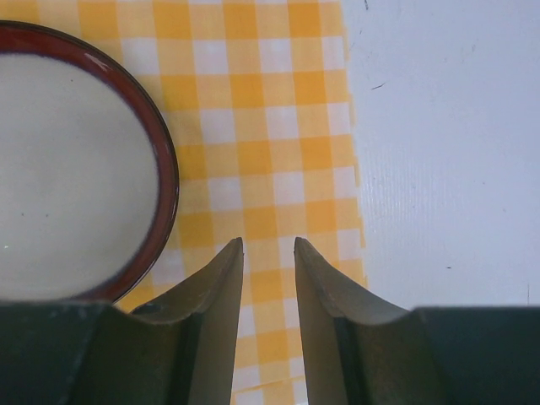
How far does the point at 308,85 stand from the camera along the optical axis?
10.24 inches

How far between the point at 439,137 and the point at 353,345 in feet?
0.941

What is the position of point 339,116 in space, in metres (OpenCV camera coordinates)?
(0.055, -0.075, 0.267)

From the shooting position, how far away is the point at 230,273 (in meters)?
0.098

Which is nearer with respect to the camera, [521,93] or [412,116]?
[412,116]

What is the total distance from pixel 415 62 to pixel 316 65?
8.9cm

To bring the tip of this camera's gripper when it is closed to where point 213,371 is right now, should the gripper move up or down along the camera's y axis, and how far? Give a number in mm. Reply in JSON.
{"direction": "down", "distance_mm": 19}

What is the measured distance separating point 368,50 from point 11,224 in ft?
0.995

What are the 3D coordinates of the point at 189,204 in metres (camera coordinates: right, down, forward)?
(-0.064, -0.002, 0.251)

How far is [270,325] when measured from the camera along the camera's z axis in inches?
10.73

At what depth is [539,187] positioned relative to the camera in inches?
12.27

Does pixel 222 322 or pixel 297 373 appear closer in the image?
pixel 222 322

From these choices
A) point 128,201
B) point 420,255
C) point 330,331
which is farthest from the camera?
point 420,255

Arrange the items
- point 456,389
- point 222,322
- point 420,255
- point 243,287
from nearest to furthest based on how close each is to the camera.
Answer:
point 456,389 → point 222,322 → point 243,287 → point 420,255

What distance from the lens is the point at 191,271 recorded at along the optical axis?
0.843 feet

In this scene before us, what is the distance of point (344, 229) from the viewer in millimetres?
277

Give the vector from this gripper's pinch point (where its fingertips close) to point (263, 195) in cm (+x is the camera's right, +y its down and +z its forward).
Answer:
(-0.6, -2.7, 11.2)

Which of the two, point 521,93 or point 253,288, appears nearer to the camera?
point 253,288

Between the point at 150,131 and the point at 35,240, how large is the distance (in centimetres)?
11.5

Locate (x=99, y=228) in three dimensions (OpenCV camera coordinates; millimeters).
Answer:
(-128, 15, 238)

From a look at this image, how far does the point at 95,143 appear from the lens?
232 millimetres

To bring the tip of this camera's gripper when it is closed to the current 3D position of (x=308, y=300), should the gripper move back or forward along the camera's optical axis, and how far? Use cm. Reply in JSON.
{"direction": "back", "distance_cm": 5.7}

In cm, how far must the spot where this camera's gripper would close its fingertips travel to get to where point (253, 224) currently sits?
11.4

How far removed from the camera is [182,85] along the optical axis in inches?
9.55

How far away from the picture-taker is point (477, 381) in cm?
2.8

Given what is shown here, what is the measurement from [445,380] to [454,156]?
0.307 metres

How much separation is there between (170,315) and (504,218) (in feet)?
1.113
